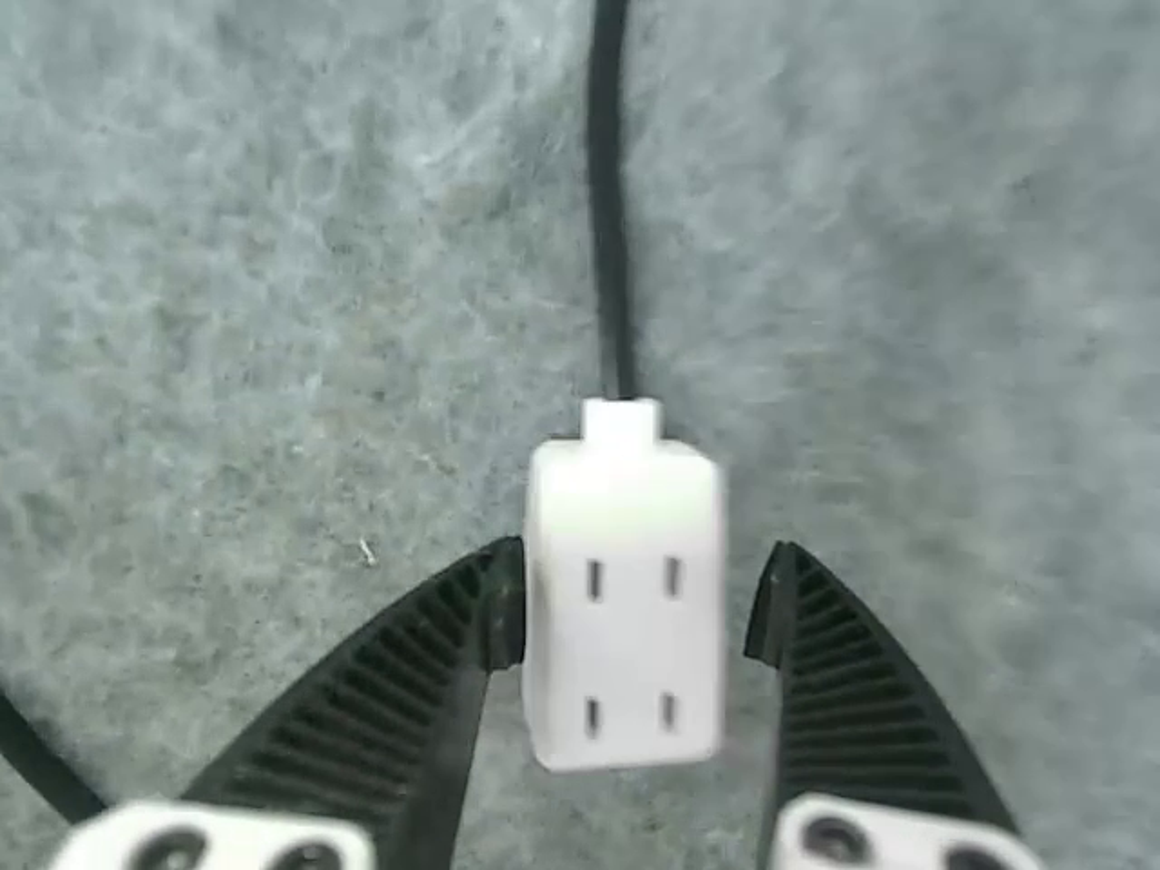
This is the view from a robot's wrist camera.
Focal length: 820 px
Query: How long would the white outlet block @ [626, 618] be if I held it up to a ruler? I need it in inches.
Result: That's around 2.2in.
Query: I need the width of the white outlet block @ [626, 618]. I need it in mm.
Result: Something like 30mm.
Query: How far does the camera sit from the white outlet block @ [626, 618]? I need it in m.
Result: Roughly 0.123m.
